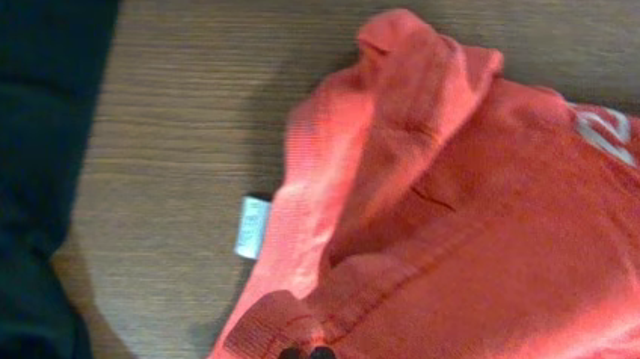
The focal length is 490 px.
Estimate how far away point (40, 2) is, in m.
0.257
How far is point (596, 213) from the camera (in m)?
0.242
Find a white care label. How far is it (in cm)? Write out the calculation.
Pixel: (255, 207)
Endpoints: (244, 255), (258, 200)
Span in pixels = sqrt((258 - 244)^2 + (255 - 200)^2) = 57 px
True span ≈ 3.4 cm
Depth = focal length * true span / span in pixels = 490 * 3.4 / 57 = 29.2 cm
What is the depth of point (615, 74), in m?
0.272
